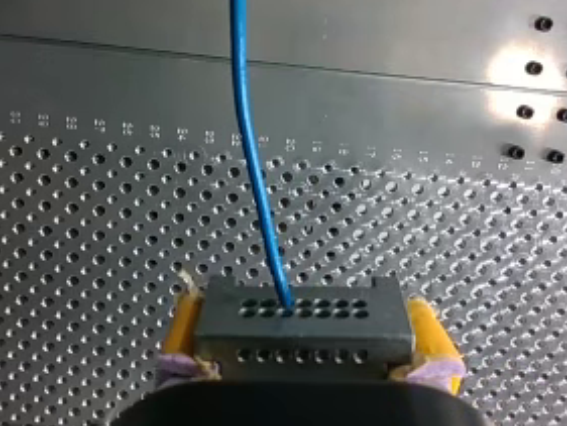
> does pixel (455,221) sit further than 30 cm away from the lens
yep
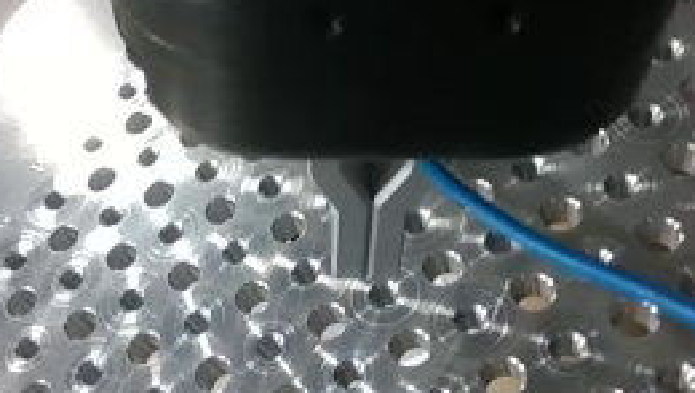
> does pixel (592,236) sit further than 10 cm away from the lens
yep
